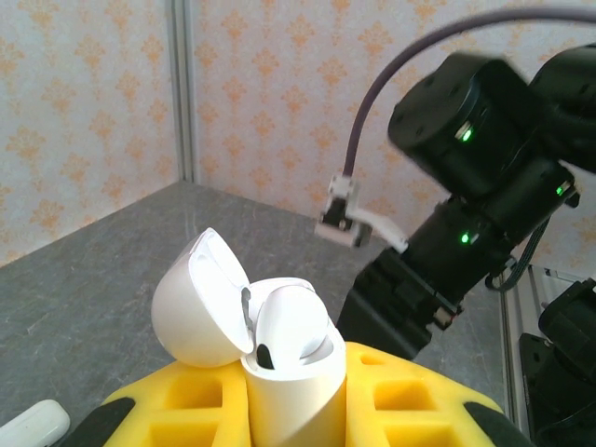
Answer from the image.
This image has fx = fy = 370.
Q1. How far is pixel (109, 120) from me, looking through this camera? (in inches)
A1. 27.1 in

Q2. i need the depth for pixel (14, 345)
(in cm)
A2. 42.8 cm

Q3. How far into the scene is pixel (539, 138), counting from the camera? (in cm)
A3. 21.3 cm

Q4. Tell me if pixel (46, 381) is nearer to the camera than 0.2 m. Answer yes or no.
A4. no

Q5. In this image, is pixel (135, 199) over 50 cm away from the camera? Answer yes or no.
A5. yes

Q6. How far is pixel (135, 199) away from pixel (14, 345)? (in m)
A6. 0.418 m

